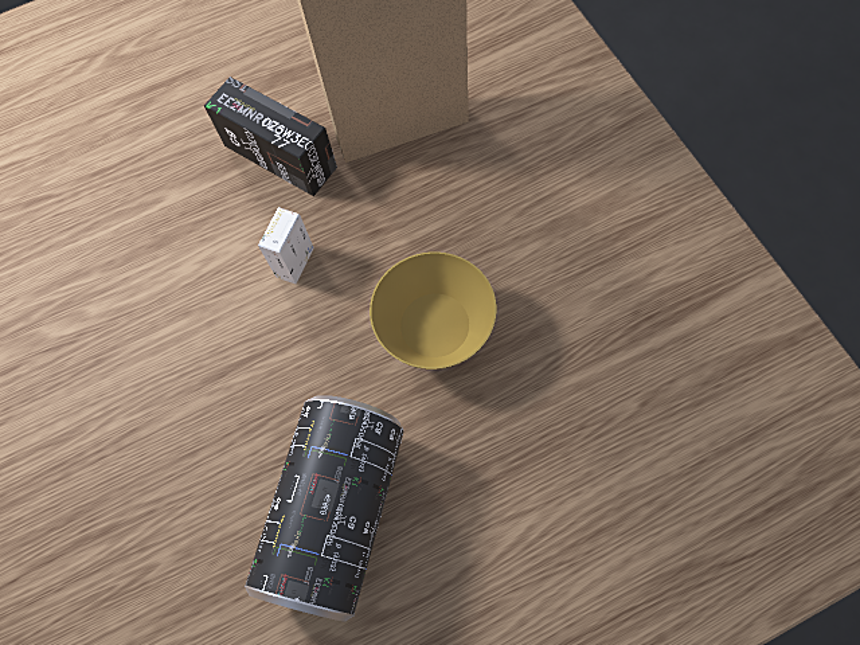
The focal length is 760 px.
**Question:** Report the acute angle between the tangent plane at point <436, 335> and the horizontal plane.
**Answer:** 0 deg

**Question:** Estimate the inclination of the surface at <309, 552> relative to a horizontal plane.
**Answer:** 8 deg

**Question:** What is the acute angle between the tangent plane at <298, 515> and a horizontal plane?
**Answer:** 13 deg

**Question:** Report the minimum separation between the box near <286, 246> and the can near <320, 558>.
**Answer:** 103 mm

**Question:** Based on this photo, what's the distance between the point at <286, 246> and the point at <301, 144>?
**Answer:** 79 mm

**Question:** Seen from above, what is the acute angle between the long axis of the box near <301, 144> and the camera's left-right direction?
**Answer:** 33 deg

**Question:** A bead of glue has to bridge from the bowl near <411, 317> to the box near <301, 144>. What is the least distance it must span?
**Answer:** 104 mm

